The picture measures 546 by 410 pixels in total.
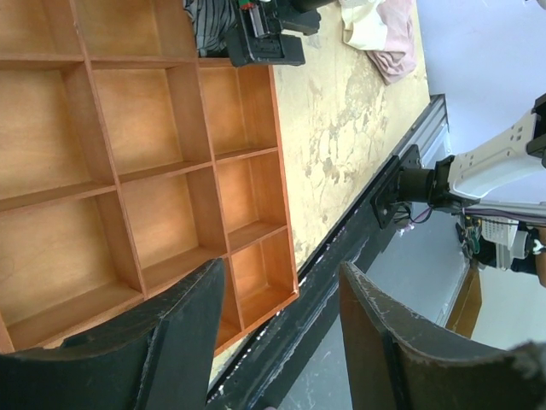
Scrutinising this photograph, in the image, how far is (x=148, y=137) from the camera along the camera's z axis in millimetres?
324

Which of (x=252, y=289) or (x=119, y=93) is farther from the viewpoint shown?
(x=252, y=289)

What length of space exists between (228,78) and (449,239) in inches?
31.32

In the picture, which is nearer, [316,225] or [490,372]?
[490,372]

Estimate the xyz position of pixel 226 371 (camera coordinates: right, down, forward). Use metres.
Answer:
(-0.052, 0.188, 0.419)

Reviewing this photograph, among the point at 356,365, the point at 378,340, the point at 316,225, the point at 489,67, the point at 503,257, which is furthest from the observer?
the point at 503,257

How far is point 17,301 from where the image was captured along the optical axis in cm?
26.7

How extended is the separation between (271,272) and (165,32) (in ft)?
0.890

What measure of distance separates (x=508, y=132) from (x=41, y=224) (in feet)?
1.592

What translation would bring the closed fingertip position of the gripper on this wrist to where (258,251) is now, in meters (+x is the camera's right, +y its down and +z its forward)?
(-0.019, 0.029, 0.287)

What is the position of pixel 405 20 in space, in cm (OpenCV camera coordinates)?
(21.6, -30.0, 58.2)

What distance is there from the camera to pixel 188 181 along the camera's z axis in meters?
0.354

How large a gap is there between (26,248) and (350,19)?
472 millimetres

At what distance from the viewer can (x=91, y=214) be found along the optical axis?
0.296m

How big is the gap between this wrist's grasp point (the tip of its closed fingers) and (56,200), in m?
0.179

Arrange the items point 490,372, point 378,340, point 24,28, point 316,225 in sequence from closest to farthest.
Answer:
point 490,372
point 378,340
point 24,28
point 316,225

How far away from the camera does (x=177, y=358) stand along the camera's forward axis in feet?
0.300

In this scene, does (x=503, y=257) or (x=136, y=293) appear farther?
(x=503, y=257)

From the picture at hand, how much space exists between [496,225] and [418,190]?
658 mm

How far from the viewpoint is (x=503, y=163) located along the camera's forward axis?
0.429 meters

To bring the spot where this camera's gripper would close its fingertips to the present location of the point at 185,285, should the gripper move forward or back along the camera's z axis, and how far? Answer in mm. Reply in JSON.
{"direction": "back", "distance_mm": 35}

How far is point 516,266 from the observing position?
1461 mm

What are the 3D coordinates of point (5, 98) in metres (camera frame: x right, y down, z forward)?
(-0.174, -0.069, 0.251)

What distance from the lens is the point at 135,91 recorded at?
31.2 cm

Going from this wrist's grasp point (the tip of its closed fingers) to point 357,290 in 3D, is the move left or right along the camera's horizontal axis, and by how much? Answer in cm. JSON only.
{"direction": "right", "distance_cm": 2.1}

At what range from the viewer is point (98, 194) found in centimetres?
26.8

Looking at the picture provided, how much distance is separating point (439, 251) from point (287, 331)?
579 millimetres
